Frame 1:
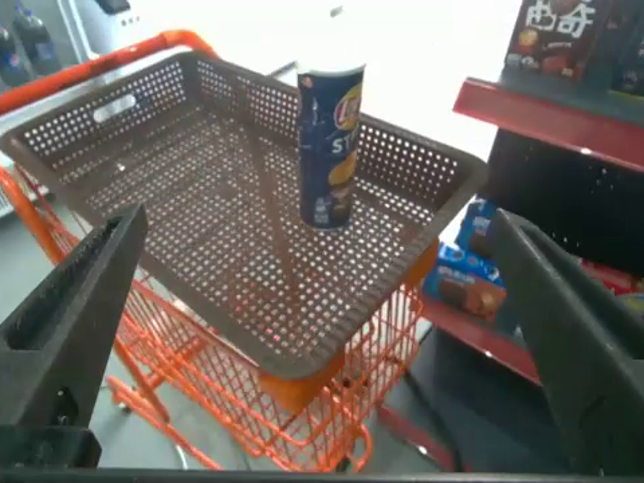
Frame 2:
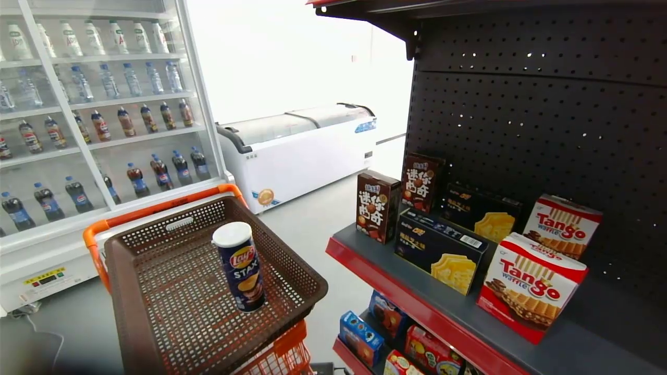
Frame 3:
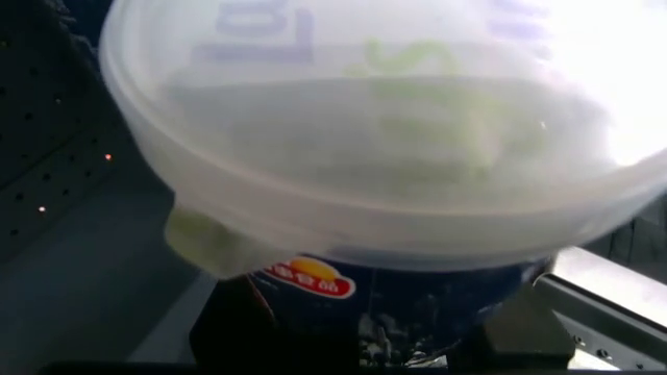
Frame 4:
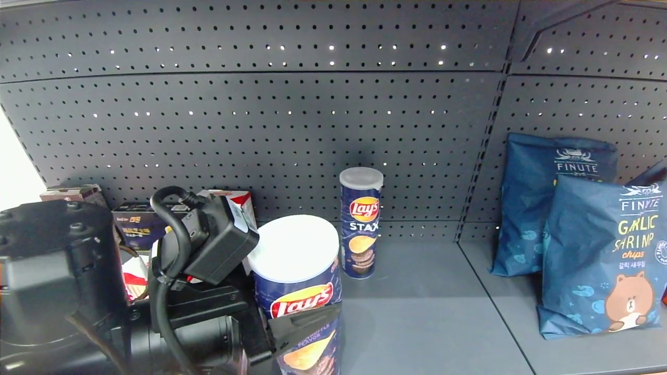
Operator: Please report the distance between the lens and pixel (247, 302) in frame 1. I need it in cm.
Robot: About 48.9 centimeters
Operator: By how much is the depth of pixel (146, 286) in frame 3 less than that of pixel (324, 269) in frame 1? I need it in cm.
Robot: 23.7 centimeters
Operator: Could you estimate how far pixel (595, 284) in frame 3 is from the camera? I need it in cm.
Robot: About 39.3 centimeters
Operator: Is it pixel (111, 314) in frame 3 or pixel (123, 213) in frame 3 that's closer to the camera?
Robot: Pixel (111, 314) in frame 3
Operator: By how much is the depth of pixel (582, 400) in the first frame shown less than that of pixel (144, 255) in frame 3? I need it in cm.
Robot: 20.9 centimeters
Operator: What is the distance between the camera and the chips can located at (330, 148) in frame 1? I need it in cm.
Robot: About 46.5 centimeters
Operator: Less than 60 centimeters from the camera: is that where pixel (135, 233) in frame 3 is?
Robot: Yes
